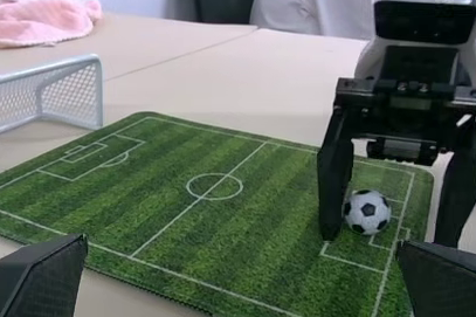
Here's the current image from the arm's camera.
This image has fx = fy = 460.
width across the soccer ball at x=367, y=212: 22 mm
